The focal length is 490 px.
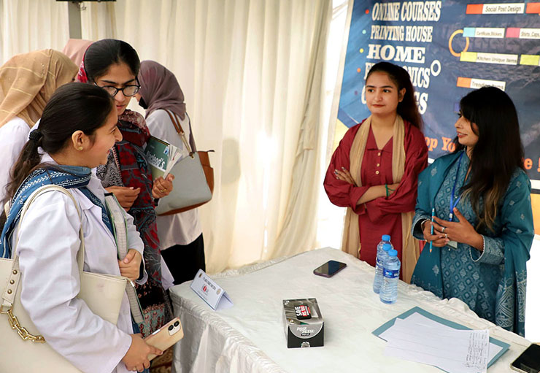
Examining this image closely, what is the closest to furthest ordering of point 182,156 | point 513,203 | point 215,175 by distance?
point 513,203
point 182,156
point 215,175

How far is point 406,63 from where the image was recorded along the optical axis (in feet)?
10.6

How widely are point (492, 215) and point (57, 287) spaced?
1.58 meters

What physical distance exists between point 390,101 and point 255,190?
1646 millimetres

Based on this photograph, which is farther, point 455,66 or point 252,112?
point 252,112

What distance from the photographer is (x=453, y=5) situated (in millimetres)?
2890

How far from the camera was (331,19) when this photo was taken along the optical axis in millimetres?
3734

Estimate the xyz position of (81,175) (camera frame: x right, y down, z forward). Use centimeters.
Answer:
(-48, -3, 125)

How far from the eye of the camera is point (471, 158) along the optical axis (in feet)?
6.55

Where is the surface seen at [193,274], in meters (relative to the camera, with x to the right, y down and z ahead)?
(-0.42, 0.47, 2.63)

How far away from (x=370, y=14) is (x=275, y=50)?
706 millimetres

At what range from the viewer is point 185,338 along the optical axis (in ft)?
5.66

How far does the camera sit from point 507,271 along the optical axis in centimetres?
192

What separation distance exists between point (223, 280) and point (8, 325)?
0.86 meters

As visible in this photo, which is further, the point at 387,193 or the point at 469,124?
the point at 387,193

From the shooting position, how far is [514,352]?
1.50 metres

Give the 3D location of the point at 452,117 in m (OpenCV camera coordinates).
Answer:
(1.11, -0.42, 2.99)

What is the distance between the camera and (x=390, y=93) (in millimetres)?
2382

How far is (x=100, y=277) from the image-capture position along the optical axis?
1.20 meters

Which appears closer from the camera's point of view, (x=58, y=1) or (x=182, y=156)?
(x=182, y=156)

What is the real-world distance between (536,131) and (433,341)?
62.3 inches

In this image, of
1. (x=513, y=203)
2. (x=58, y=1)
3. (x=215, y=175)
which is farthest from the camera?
(x=215, y=175)

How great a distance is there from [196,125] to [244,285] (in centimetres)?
178
